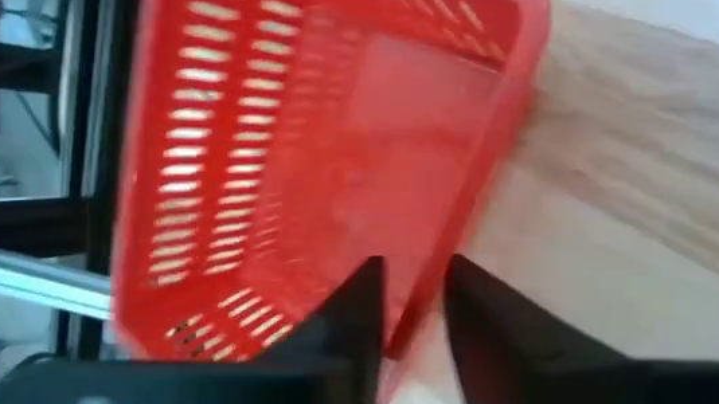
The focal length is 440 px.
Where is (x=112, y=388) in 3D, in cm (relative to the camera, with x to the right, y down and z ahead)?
(-2.0, 1.5, 3.6)

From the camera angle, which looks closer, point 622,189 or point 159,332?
point 622,189

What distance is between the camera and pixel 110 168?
0.34 meters

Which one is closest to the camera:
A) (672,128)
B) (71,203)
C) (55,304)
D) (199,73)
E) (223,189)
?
(672,128)

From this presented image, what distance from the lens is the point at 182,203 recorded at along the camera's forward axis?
18.3cm

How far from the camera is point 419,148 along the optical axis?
15.5 cm

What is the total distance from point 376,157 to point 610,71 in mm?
85

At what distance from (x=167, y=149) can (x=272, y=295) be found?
0.264ft

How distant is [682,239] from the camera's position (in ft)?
0.33

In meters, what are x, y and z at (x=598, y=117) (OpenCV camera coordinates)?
(0.061, -0.022, 0.110)

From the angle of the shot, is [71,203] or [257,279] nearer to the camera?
[257,279]

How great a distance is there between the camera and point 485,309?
0.08m

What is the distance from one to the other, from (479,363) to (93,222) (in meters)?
0.35

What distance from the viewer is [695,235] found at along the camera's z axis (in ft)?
0.32

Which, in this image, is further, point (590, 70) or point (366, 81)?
point (366, 81)

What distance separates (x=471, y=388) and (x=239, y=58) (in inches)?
5.65

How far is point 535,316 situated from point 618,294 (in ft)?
0.18

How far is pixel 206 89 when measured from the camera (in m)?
0.17

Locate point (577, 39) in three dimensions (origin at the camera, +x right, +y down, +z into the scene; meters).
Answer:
(0.056, -0.042, 0.111)

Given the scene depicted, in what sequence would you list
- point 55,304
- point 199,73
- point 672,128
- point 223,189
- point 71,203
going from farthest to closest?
point 71,203
point 55,304
point 223,189
point 199,73
point 672,128

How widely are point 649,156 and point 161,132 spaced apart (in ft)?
0.52

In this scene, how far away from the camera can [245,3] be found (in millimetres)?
162

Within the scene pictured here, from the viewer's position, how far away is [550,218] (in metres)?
0.12
